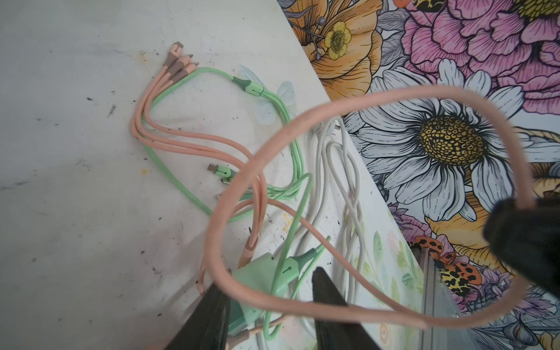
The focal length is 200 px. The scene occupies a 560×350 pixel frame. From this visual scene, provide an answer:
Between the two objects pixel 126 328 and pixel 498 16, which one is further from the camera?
pixel 498 16

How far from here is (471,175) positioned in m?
0.37

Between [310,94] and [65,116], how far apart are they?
1.047 ft

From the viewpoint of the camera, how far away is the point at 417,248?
47.8 centimetres

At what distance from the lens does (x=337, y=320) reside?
0.212ft

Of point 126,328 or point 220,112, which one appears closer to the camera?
point 126,328

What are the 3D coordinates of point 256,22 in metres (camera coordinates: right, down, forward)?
(-0.028, -0.225, 0.322)

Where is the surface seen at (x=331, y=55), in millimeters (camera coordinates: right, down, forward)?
(131, -241, 444)

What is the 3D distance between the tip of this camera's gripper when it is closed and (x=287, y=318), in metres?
0.12

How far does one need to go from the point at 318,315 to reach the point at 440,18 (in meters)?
0.46

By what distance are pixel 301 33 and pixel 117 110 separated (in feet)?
1.48

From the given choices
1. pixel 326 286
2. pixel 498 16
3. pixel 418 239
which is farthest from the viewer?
pixel 418 239

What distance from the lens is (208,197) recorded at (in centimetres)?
17.7

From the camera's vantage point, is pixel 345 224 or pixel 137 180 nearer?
pixel 137 180

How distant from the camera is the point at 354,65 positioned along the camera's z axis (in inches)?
16.66

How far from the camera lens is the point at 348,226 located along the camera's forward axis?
0.28 metres

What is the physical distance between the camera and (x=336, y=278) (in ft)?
0.80

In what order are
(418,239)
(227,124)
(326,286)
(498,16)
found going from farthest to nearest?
(418,239) → (498,16) → (227,124) → (326,286)

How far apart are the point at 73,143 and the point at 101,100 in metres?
0.04

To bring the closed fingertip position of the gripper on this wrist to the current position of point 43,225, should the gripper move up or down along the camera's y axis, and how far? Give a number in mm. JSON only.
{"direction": "up", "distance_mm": 20}

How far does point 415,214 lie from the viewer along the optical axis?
45.4cm

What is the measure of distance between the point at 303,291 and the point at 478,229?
422 mm

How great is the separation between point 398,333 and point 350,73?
1.473 ft

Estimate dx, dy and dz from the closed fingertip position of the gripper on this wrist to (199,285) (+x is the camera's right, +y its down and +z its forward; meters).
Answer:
(-0.057, 0.032, 0.054)

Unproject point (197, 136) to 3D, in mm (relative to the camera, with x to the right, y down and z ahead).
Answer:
(-74, -30, 190)

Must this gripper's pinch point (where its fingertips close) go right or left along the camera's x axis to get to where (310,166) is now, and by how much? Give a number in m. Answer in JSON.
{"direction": "right", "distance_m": 0.053}

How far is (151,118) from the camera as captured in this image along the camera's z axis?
169mm
